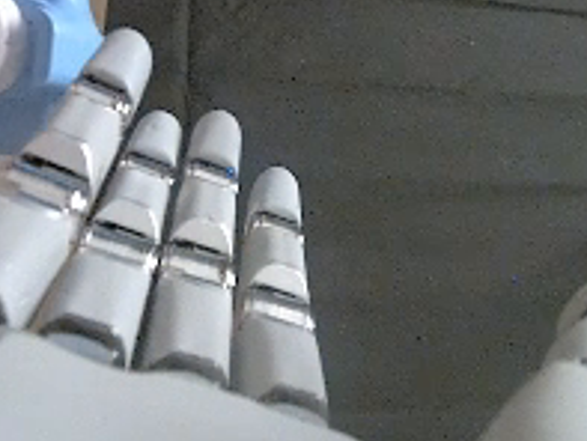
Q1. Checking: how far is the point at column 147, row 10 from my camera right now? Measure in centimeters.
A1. 74.9cm

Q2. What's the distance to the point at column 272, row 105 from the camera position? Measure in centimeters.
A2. 74.9cm

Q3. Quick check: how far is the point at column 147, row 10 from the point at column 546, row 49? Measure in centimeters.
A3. 47.0cm

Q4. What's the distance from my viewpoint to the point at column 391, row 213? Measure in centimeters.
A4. 74.9cm

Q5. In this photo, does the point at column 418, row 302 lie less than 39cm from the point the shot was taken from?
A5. no

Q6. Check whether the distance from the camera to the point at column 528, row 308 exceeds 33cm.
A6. yes

